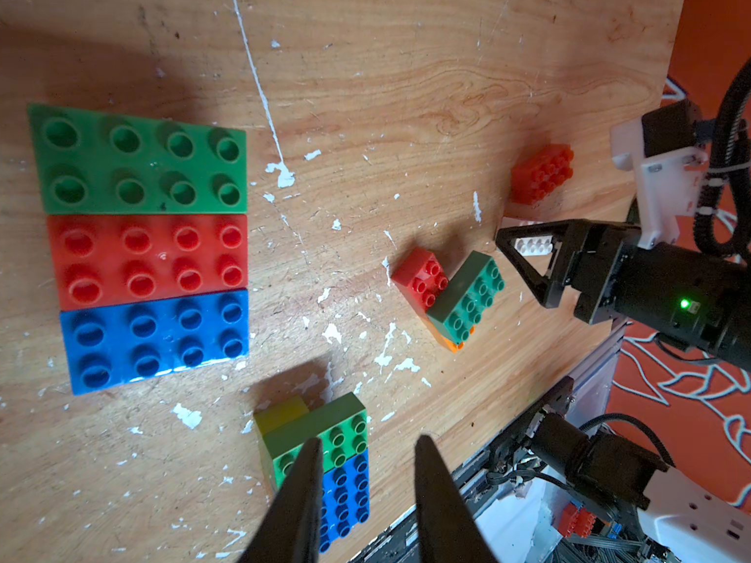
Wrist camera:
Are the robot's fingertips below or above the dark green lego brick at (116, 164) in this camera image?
Below.
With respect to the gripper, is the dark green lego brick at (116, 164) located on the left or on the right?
Left.
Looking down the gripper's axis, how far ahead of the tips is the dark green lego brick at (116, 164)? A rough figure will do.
Roughly 5 centimetres.
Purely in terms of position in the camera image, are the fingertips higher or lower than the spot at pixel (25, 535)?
Higher.
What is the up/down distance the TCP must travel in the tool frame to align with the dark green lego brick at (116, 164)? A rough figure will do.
Up by 7 centimetres.
